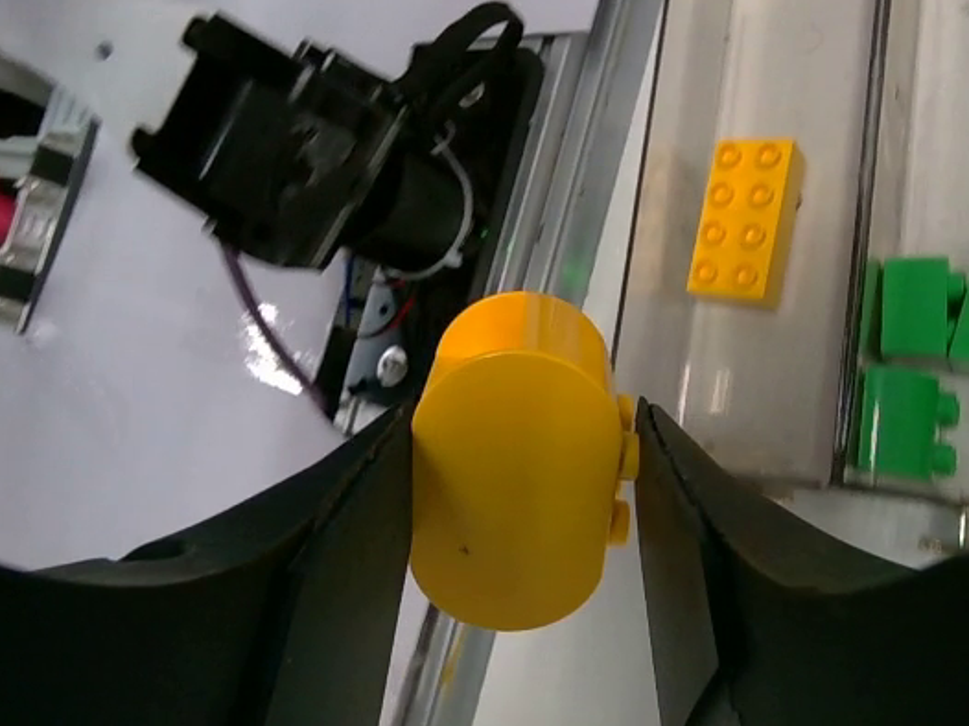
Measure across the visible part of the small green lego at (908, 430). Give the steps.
Real size ≈ 3.2 cm
Endpoints: (905, 478), (912, 371)
Size in the image = √((912 − 905)² + (478 − 371)²) = 107 px
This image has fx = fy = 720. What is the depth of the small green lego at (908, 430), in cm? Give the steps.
Distance from the camera = focal length × real size ÷ size in the image = 720 × 3.2 ÷ 107 = 21.5 cm
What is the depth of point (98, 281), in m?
0.58
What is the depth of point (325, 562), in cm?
8.4
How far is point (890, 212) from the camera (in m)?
0.26
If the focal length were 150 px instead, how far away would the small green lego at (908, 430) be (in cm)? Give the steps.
Distance from the camera = focal length × real size ÷ size in the image = 150 × 3.2 ÷ 107 = 4.5 cm
